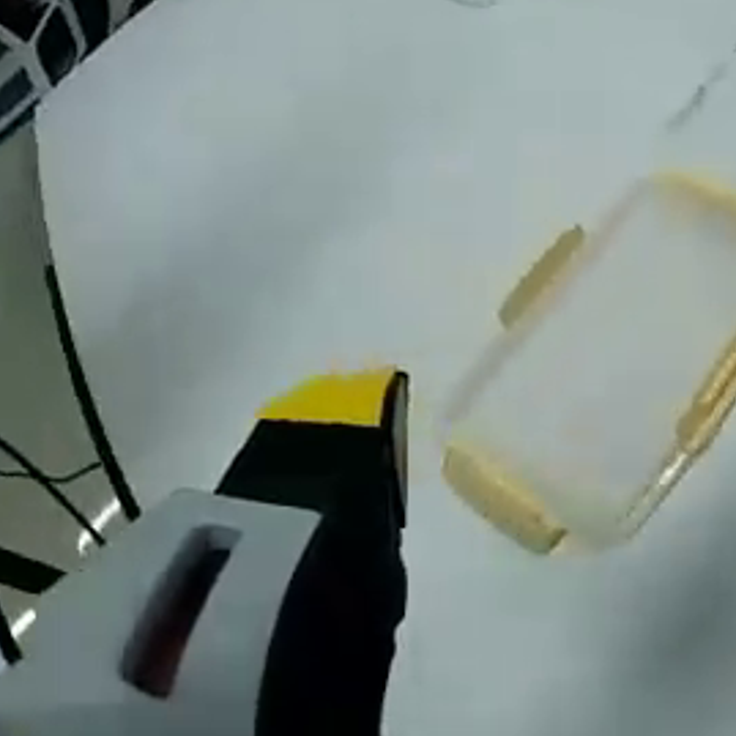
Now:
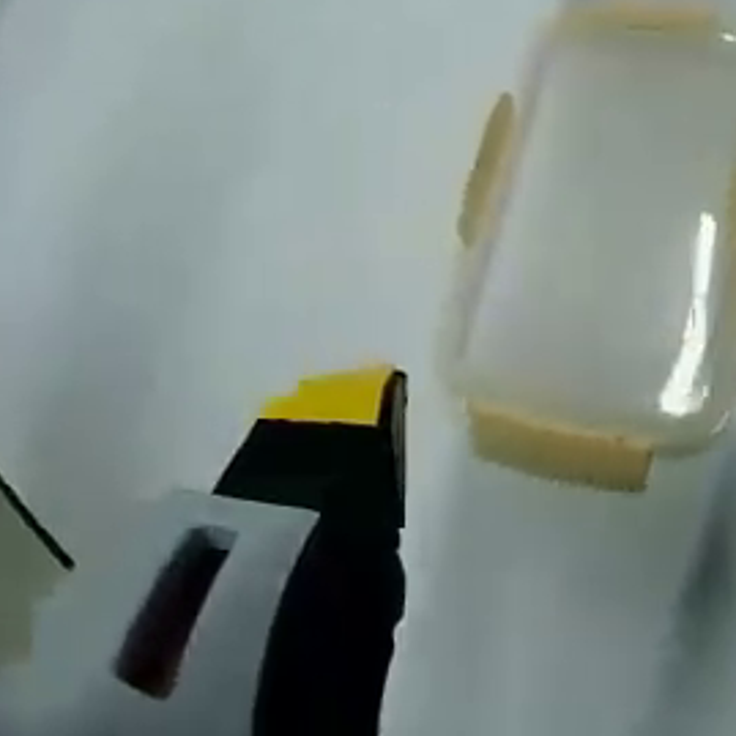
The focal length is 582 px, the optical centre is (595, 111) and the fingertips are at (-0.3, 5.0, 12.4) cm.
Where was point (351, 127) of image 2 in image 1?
[464, 200]
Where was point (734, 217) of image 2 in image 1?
[711, 384]
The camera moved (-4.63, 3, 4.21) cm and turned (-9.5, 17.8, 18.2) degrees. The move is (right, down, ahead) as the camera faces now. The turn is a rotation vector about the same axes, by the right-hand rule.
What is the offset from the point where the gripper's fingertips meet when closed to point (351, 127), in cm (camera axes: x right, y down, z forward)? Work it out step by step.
In image 1: (464, 200)
Lens distortion: too large to triangulate
Depth by eye ≈ 26.4 cm
Right of the camera ≈ -11.8 cm
Down from the camera ≈ 0.8 cm
From the fingertips = (right, down, depth) − fingertips = (-11.8, 0.8, 26.4) − (-0.3, 5.0, 12.4) = (-11.5, -4.2, 14.0) cm
Would the fingertips close on that exact spot? no
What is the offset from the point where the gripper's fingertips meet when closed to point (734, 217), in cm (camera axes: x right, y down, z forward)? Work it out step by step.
In image 1: (711, 384)
Lens distortion: too large to triangulate
Depth by eye ≈ 21.8 cm
Right of the camera ≈ 5.4 cm
Down from the camera ≈ 4.1 cm
From the fingertips = (right, down, depth) − fingertips = (5.4, 4.1, 21.8) − (-0.3, 5.0, 12.4) = (5.7, -0.9, 9.4) cm
Would the fingertips close on that exact spot? no
